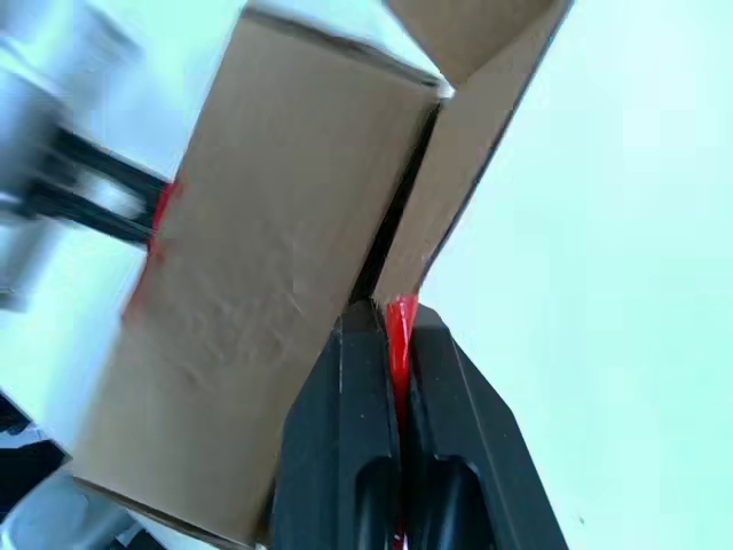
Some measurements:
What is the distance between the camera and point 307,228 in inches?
4.5 in
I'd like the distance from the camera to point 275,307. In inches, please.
4.5 in
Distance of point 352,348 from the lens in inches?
2.8 in
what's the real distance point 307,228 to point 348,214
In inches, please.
0.4 in
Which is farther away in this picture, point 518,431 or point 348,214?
point 348,214
